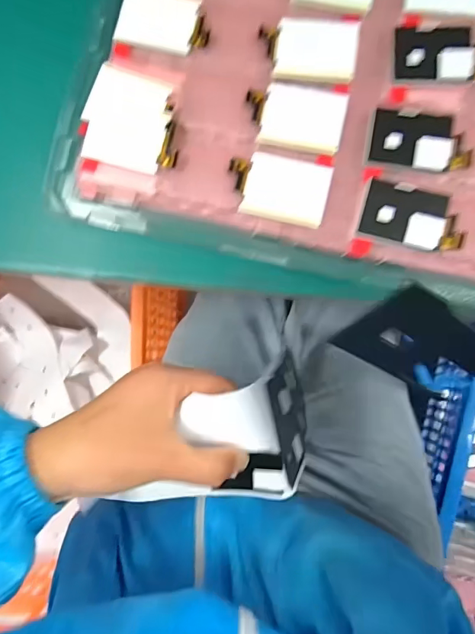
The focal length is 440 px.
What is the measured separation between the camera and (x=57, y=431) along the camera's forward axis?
0.236 meters

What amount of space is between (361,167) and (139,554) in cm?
33.6

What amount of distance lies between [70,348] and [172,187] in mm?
699

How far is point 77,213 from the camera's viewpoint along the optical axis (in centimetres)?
27.3

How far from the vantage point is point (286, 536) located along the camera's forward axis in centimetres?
34.0

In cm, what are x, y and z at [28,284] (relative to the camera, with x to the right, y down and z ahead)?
(-39.7, -6.2, 83.4)

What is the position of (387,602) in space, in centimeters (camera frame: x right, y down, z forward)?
(10.6, 20.1, 30.9)

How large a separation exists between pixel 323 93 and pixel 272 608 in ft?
1.119

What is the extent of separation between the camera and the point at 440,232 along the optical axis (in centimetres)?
24.6

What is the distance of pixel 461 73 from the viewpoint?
25.3 centimetres

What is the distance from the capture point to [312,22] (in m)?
0.263

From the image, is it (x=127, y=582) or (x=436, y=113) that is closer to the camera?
(x=436, y=113)

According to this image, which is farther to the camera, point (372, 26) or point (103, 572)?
point (103, 572)

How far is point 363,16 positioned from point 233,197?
13.2 centimetres

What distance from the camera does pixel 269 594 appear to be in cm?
31.3

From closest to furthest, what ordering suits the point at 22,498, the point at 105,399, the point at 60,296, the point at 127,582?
1. the point at 22,498
2. the point at 105,399
3. the point at 127,582
4. the point at 60,296

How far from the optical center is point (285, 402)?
312 mm

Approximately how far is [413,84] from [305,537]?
1.050 ft

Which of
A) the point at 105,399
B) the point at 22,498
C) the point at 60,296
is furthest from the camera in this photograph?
the point at 60,296

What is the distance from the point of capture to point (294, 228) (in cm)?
25.6

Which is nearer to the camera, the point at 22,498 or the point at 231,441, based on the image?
the point at 22,498

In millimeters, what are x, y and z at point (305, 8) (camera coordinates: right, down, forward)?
(41, -185, 263)

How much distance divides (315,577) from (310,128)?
11.95 inches
